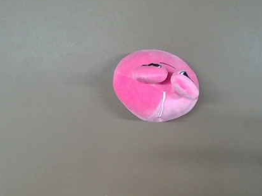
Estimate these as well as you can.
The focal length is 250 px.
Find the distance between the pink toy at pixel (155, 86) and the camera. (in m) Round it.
Roughly 0.46 metres.
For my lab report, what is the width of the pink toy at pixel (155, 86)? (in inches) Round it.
Best guess: 7 inches.
